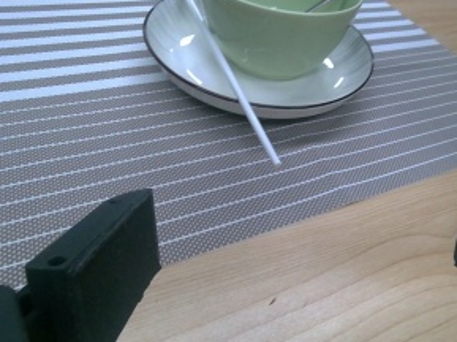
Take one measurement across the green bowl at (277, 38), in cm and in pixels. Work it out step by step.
Physical size: about 9.1 cm
Edges: (215, 36), (343, 36)
Size in the image = 343 - 215 = 128 px
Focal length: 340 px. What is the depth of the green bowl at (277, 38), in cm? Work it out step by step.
Distance = focal length * physical size / size in the image = 340 * 9.1 / 128 = 24.2 cm
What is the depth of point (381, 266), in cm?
19.2
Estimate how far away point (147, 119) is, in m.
0.24
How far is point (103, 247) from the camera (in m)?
0.07
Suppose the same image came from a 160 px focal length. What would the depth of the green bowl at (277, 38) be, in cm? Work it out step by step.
Distance = focal length * physical size / size in the image = 160 * 9.1 / 128 = 11.4 cm
